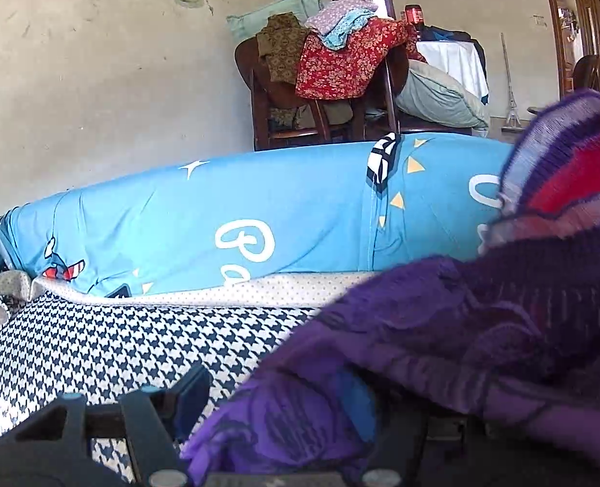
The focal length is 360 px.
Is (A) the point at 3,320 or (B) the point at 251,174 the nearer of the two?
(B) the point at 251,174

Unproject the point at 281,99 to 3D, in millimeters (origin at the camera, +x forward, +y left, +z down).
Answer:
(1430, 67, -603)

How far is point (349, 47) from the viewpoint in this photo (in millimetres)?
1127

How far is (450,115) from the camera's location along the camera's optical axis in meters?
1.138

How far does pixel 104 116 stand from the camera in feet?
3.126

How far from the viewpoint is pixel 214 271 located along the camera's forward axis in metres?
0.485

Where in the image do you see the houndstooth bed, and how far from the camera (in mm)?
(96, 342), 458 mm

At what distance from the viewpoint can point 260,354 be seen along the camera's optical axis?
0.400m

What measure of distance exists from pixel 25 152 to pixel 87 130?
0.215 meters

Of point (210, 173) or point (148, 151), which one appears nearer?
point (210, 173)

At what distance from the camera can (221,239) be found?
48.2 cm

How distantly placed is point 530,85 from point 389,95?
10.461 feet

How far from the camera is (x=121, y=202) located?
20.92 inches

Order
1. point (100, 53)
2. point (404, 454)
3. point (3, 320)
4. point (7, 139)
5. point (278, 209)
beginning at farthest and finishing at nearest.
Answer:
1. point (100, 53)
2. point (7, 139)
3. point (3, 320)
4. point (278, 209)
5. point (404, 454)

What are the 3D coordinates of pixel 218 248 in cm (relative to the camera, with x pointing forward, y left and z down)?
(48.3, 11.0, 0.6)

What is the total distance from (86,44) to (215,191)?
84.3cm

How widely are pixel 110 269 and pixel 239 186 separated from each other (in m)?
0.269

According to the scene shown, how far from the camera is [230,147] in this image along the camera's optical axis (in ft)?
4.853
